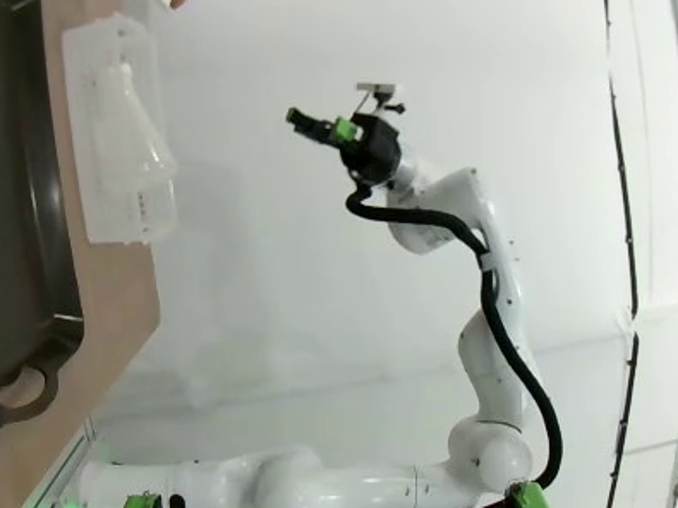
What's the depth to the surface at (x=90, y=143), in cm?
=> 69.2
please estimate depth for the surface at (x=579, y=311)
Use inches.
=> 65.8
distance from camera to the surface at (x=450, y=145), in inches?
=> 62.1
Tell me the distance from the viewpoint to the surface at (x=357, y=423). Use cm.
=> 174.3
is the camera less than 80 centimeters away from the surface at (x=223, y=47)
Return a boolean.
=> False
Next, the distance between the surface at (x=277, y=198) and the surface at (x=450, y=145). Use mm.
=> 466
